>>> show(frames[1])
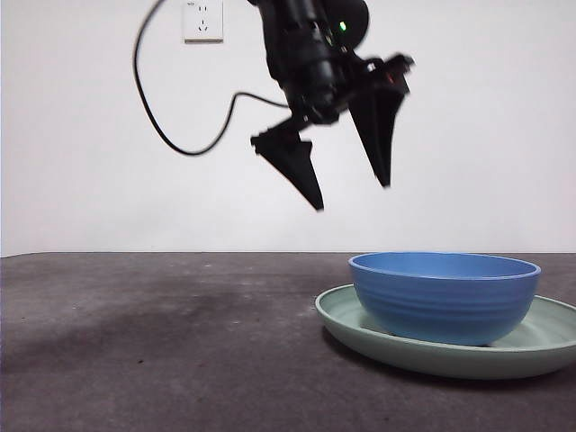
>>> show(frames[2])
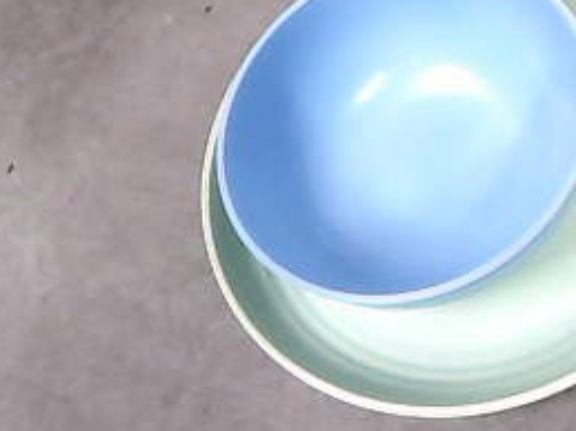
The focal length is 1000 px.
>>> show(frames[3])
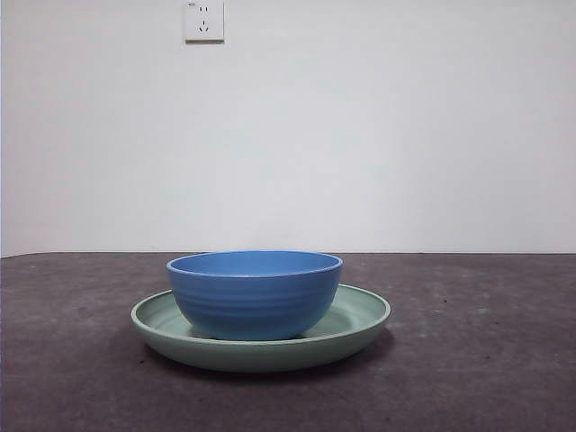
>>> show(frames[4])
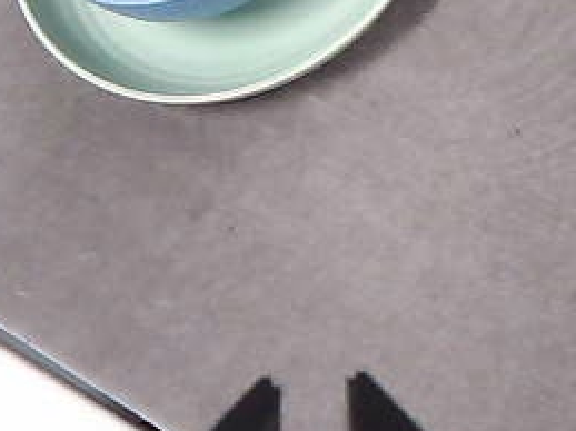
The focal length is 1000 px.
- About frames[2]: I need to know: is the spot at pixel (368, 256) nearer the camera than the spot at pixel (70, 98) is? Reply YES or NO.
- YES
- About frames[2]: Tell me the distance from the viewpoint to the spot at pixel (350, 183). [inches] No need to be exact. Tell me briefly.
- Estimated at 16in.
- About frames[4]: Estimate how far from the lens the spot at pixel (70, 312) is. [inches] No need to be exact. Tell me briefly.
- 16in.
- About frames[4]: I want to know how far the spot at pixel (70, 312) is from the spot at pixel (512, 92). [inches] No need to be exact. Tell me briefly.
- About 8in.
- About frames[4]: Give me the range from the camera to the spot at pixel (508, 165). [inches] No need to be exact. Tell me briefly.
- About 15in from the camera.
